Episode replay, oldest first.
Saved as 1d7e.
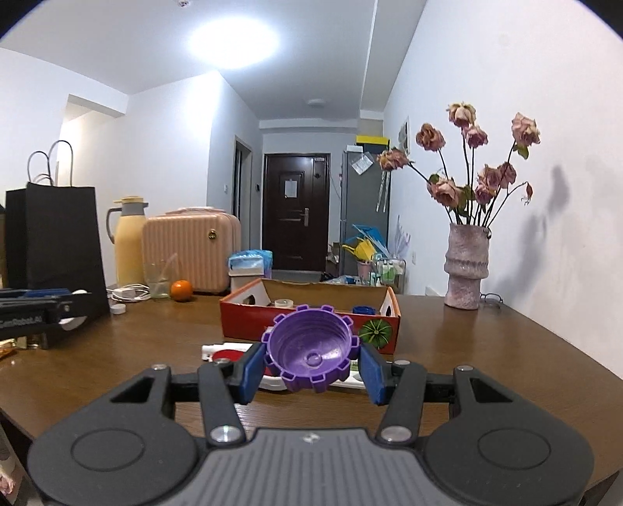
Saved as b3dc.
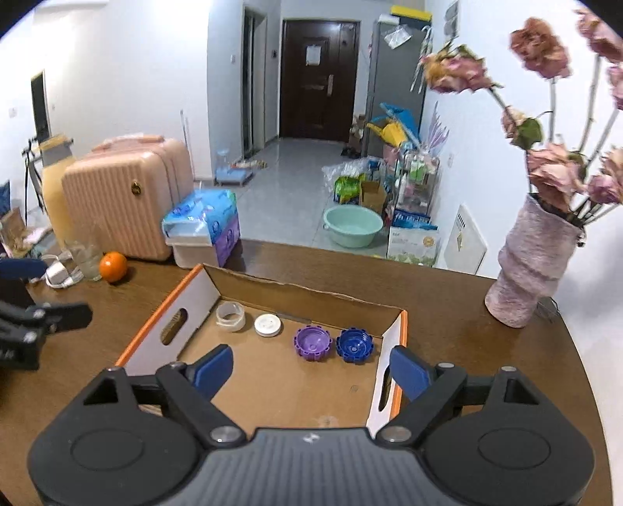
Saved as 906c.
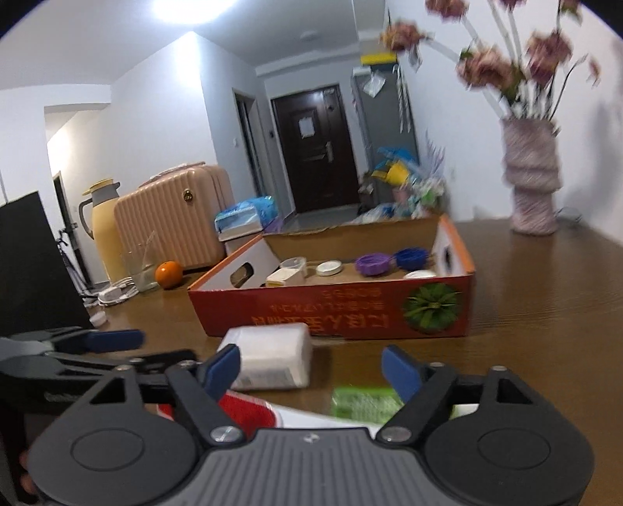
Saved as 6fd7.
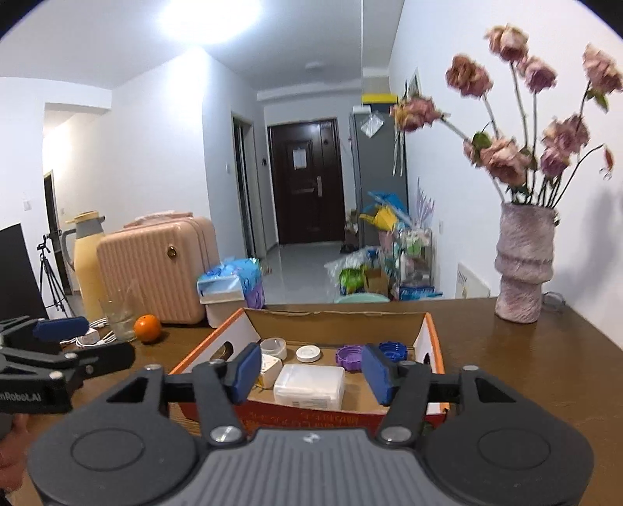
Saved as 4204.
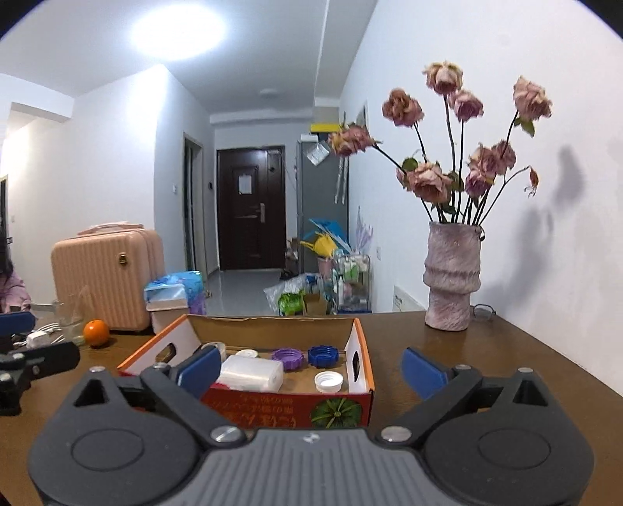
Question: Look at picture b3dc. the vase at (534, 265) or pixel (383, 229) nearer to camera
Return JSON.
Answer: {"answer": "vase at (534, 265)"}

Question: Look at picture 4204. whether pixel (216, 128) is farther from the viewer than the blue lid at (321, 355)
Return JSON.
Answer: {"answer": true}

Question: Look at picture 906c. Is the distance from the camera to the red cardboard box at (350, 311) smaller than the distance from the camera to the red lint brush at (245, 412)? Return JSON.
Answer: {"answer": false}

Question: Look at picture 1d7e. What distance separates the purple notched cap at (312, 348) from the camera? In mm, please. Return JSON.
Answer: {"answer_mm": 150}

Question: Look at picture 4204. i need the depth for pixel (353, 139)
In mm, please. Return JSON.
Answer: {"answer_mm": 443}

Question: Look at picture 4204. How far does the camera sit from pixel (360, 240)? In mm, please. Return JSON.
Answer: {"answer_mm": 2571}

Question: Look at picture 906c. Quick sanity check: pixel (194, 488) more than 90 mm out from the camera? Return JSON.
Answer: {"answer": false}

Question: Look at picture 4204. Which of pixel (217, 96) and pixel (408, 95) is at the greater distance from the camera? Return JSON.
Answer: {"answer": "pixel (217, 96)"}

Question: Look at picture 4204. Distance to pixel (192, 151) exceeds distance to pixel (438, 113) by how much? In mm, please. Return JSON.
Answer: {"answer_mm": 2711}

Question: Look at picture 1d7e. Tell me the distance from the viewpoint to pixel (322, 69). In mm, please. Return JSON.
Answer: {"answer_mm": 2683}

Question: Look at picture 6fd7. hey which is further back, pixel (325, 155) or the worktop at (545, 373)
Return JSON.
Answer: {"answer": "pixel (325, 155)"}

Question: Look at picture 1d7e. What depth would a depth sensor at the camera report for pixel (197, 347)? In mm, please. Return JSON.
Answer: {"answer_mm": 489}

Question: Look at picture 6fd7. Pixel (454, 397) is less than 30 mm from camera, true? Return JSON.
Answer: {"answer": false}

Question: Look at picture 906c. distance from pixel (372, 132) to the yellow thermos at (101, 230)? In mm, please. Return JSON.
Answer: {"answer_mm": 2780}

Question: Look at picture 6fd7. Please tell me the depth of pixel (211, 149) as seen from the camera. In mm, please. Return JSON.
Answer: {"answer_mm": 2689}

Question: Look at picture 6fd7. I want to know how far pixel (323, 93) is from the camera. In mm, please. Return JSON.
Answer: {"answer_mm": 3986}

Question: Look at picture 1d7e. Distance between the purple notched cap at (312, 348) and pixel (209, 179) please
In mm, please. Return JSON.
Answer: {"answer_mm": 3208}

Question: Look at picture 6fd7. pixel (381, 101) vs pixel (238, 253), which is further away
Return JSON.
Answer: {"answer": "pixel (238, 253)"}

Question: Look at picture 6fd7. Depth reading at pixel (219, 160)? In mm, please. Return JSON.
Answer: {"answer_mm": 2917}

